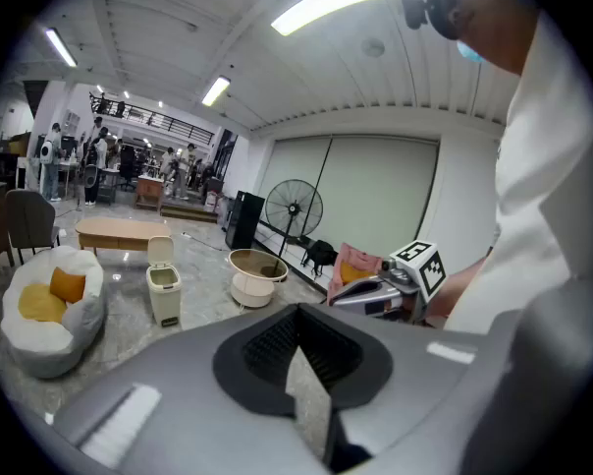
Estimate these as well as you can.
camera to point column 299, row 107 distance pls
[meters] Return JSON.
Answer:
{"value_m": 2.274}
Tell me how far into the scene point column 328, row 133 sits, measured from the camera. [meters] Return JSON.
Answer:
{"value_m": 2.409}
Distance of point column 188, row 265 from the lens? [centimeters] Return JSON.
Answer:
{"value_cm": 160.2}
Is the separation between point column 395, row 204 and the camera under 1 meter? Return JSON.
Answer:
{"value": false}
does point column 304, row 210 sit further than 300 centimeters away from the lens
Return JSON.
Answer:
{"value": false}
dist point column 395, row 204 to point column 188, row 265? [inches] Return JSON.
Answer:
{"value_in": 111.2}
